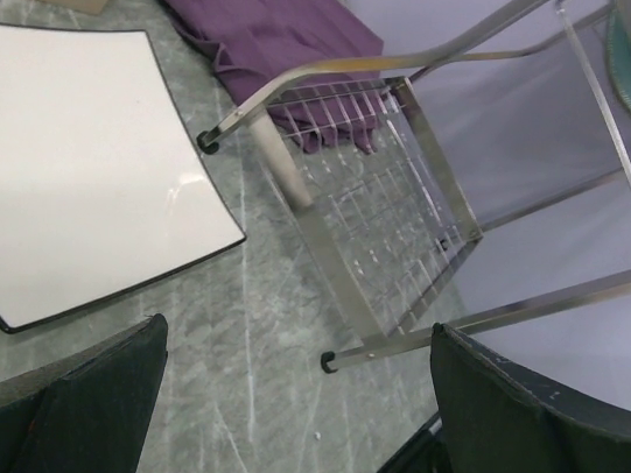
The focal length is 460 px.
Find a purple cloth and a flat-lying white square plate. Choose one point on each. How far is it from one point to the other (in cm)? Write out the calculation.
Purple cloth: pixel (256, 37), depth ≈ 51.6 cm
Flat-lying white square plate: pixel (82, 197), depth ≈ 33.5 cm
Offset across the image ≈ 23.8 cm
Depth offset = 51.6 - 33.5 = 18.1 cm
Total distance = √(offset across the image² + depth offset²) = √(23.8² + 18.1²) = 29.9 cm
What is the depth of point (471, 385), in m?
0.11
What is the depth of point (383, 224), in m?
0.66
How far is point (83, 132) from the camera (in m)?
0.35
